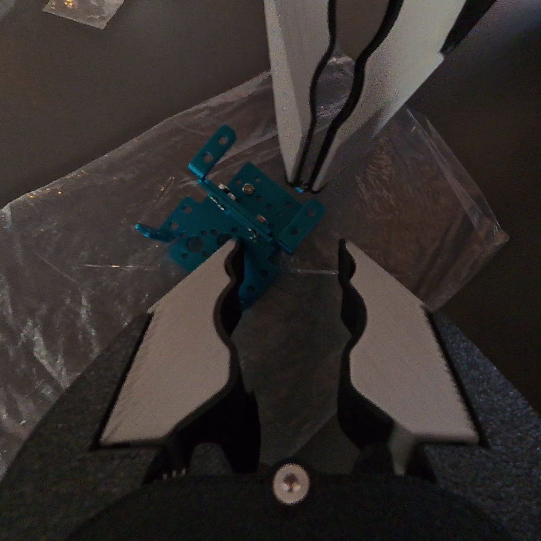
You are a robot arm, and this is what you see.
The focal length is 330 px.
is pixel (173, 300) more distant from the lens than pixel (493, 404)
(A) Yes
(B) No
A
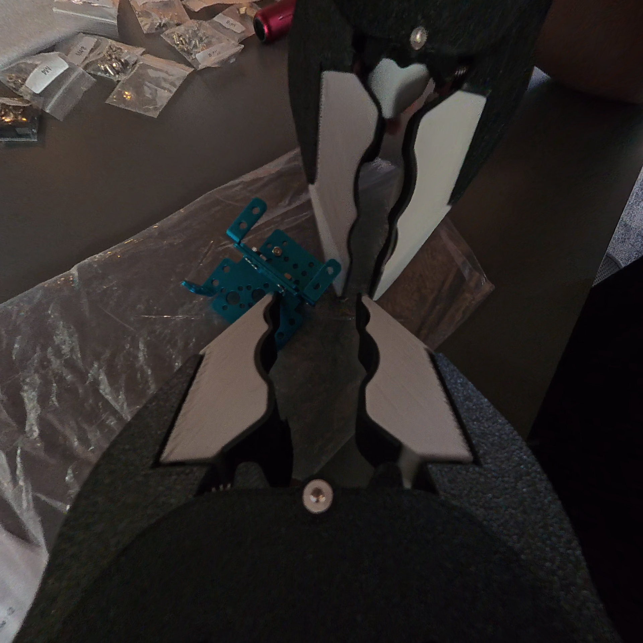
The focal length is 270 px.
is pixel (46, 457) more distant from the lens than pixel (118, 233)
(A) Yes
(B) No
B
